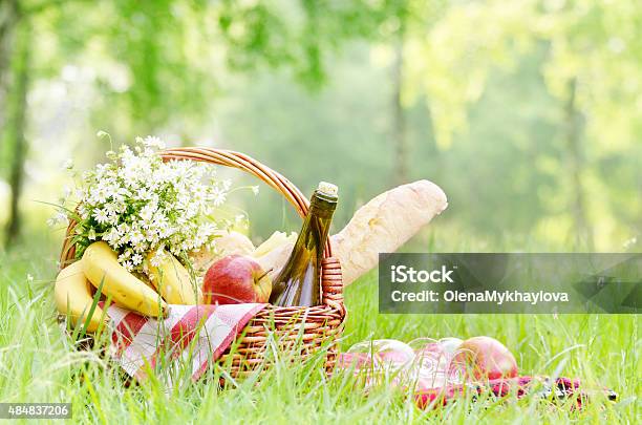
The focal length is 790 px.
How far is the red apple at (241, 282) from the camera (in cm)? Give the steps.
Edge pixels: (202, 280), (271, 280)
True span ~ 20.0 cm
Span in the image = 271 - 202 = 69 px
Depth = focal length * true span / span in the image = 790 * 20.0 / 69 = 229.0 cm
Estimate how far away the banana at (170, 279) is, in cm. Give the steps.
Edge pixels: (151, 253), (190, 305)
True span ~ 19.3 cm
Span in the image = sqrt((190 - 151)**2 + (305 - 253)**2) = 65 px
Depth = focal length * true span / span in the image = 790 * 19.3 / 65 = 234.6 cm
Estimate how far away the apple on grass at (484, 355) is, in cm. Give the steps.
Edge pixels: (451, 365), (517, 364)
True span ~ 21.0 cm
Span in the image = sqrt((517 - 451)**2 + (365 - 364)**2) = 66 px
Depth = focal length * true span / span in the image = 790 * 21.0 / 66 = 251.4 cm
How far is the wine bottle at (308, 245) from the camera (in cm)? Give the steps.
Edge pixels: (320, 182), (295, 306)
True span ~ 38.4 cm
Span in the image = sqrt((320 - 295)**2 + (306 - 182)**2) = 126 px
Depth = focal length * true span / span in the image = 790 * 38.4 / 126 = 240.8 cm
